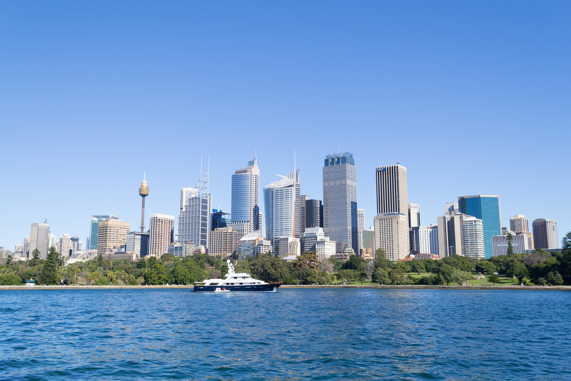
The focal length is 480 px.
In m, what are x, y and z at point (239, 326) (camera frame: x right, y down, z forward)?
(-5.65, 16.58, 58.66)

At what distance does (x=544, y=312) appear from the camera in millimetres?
78375

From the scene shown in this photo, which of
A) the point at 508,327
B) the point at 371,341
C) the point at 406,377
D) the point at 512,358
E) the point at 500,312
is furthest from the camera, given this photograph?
the point at 500,312

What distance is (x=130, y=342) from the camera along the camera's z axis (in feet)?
147

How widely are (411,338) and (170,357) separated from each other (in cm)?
2465

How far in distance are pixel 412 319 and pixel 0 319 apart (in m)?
54.5

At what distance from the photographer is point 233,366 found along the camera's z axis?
34750mm

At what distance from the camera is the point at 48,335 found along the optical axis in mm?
48531

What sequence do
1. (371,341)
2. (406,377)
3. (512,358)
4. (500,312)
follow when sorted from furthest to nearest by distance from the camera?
(500,312)
(371,341)
(512,358)
(406,377)

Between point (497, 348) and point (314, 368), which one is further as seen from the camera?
point (497, 348)

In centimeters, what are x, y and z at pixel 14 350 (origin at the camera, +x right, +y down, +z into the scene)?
(-2239, 1320, 3969)

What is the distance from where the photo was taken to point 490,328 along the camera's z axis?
191 feet

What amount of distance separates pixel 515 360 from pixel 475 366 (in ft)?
16.3

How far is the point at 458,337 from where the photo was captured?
5006 cm

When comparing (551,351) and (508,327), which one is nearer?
(551,351)

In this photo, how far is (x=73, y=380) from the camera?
29.9 m

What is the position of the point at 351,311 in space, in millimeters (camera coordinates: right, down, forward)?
(10890, 19981, 79500)

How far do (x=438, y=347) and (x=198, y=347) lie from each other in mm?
21624

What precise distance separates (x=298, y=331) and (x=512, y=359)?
74.2 feet

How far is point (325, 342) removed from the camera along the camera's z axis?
151 ft

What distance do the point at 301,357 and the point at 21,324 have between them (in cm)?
3776

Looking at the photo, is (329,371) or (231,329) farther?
(231,329)

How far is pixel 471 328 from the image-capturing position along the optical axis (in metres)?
58.0
